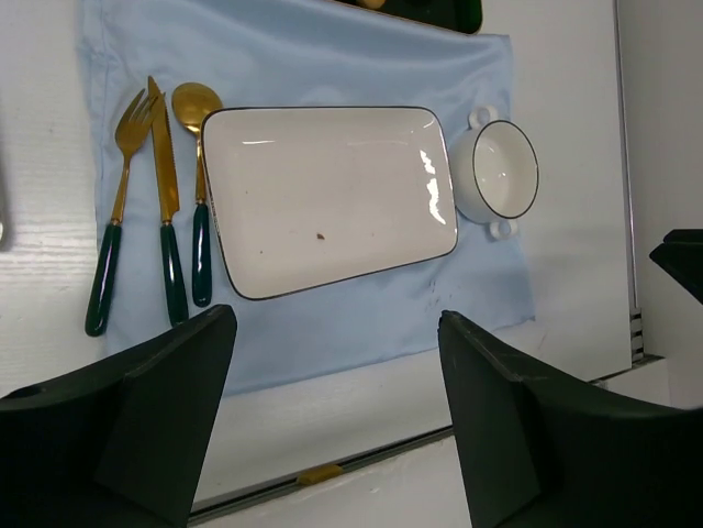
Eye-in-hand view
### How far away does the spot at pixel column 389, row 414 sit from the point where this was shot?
17.4 in

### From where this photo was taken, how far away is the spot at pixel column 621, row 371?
26.3 in

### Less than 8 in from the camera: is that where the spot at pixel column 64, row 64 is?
no

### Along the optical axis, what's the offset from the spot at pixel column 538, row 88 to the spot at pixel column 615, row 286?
3.5 in

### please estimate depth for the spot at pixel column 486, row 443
3.8 in

